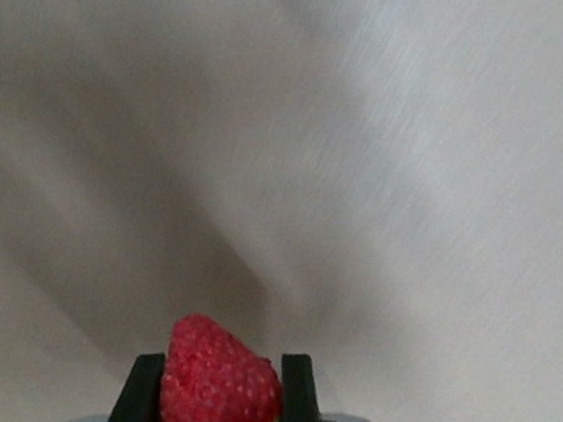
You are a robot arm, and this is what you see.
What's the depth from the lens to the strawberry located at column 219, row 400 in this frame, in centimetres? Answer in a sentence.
The strawberry located at column 219, row 400 has a depth from the camera of 12.2 cm.

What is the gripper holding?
A red strawberry-like object

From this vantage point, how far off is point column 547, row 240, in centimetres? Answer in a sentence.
The camera is separated from point column 547, row 240 by 15.8 cm.

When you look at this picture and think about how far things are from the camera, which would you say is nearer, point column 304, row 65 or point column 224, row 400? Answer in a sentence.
Weighing point column 304, row 65 against point column 224, row 400 for camera distance, the nearer is point column 224, row 400.

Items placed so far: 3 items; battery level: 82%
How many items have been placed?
3 items have been placed so far.

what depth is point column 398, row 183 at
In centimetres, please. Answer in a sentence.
The camera is separated from point column 398, row 183 by 15.2 cm.

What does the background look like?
It is a plain, pale grey surface, blurry and with soft shadows.

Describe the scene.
A red, strawberry-like object with small pale specks sits between two dark gripper fingers at the bottom of the view. Behind it is a plain, blurry, pale grey surface with soft shadows and lighter streaks.

